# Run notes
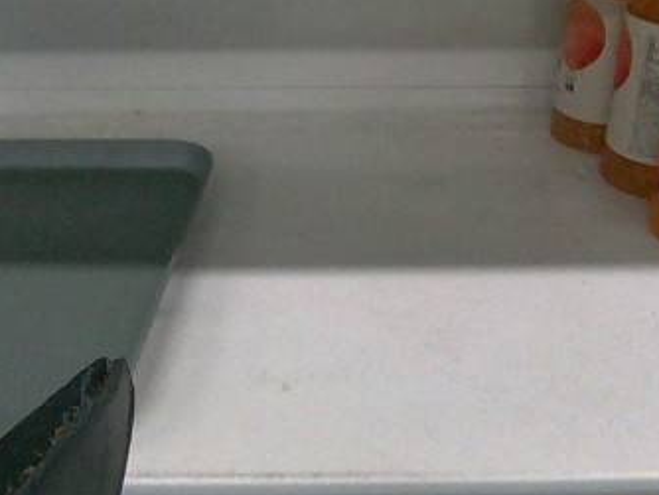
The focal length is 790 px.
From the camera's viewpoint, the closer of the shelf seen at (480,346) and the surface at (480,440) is the surface at (480,440).
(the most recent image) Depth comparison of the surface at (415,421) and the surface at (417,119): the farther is the surface at (417,119).
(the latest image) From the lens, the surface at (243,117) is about 57.9 cm away.
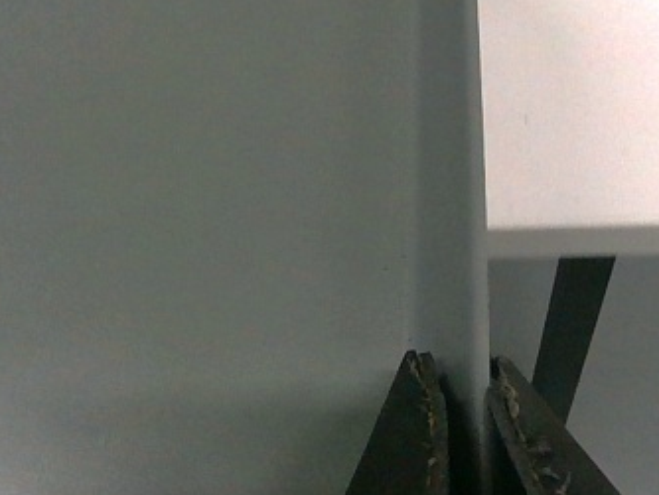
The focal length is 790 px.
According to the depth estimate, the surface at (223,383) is 11.1 cm from the camera.
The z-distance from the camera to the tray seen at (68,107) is 13.1 cm.
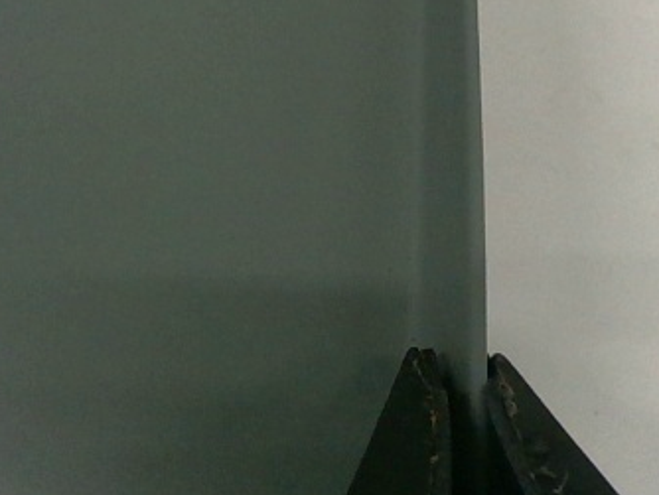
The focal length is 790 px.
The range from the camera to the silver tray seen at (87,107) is 13.5 cm.
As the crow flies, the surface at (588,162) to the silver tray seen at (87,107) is 11.1 cm.
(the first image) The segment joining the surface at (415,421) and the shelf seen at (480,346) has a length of 5.6 cm.
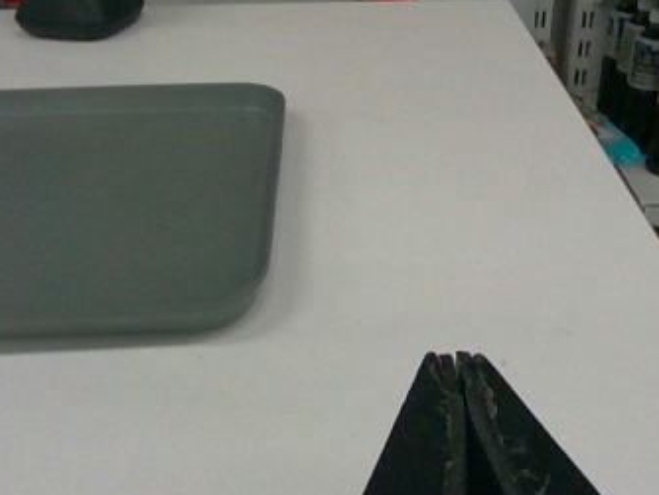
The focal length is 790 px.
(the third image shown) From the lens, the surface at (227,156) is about 12.8 cm away.
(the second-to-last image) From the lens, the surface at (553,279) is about 16.8 cm away.
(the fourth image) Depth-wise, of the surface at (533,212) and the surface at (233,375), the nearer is the surface at (233,375).
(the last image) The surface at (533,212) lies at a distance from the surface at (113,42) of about 42.5 cm.
